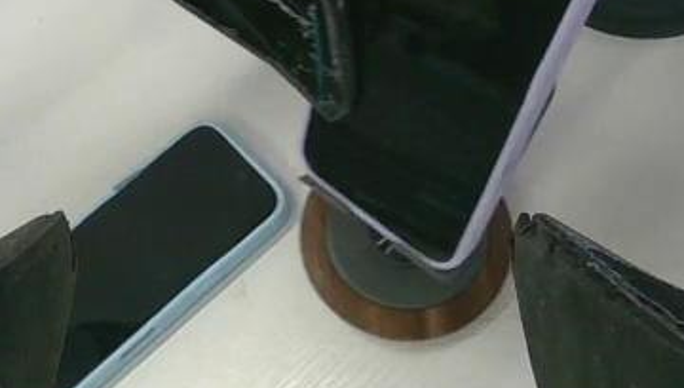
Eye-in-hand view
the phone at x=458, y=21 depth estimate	233 millimeters
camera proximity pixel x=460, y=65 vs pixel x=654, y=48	pixel x=460, y=65
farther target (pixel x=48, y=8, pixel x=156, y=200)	pixel x=48, y=8
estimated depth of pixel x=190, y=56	454 millimeters
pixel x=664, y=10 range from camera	396 millimeters
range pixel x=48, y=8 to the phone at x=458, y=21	342 millimeters
